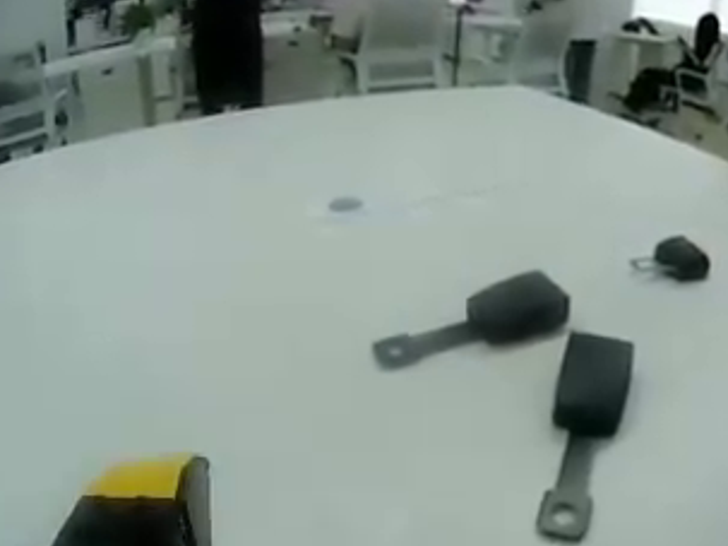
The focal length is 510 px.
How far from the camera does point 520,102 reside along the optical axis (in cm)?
110.7

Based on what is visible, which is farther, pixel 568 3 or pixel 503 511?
pixel 568 3

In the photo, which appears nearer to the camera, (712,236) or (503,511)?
(503,511)

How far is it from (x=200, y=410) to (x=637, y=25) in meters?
4.896

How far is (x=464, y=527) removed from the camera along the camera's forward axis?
0.808 feet

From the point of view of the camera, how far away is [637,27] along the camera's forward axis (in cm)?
378.9

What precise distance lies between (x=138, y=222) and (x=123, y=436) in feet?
1.128

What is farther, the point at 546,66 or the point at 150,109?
the point at 546,66

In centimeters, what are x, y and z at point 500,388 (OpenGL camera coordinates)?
(9.2, -8.1, -33.8)

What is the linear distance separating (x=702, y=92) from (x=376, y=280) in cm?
389.9

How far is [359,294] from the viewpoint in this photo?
0.450 metres

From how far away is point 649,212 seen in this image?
22.19 inches

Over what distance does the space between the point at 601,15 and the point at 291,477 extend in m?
5.334

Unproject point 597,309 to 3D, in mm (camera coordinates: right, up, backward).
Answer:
(199, -34, -406)

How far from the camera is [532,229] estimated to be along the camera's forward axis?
0.538m

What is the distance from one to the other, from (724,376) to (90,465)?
0.458 m

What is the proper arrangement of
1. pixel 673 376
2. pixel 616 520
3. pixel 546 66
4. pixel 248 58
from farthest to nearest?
pixel 546 66 > pixel 248 58 > pixel 673 376 > pixel 616 520

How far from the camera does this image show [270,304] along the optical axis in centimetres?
44.0

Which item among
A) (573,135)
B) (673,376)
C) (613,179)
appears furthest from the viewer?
(573,135)

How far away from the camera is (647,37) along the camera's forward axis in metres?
3.540

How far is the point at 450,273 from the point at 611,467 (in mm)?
246

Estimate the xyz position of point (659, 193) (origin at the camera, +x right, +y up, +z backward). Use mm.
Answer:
(411, 108, -621)

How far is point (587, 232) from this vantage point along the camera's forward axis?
0.528 meters
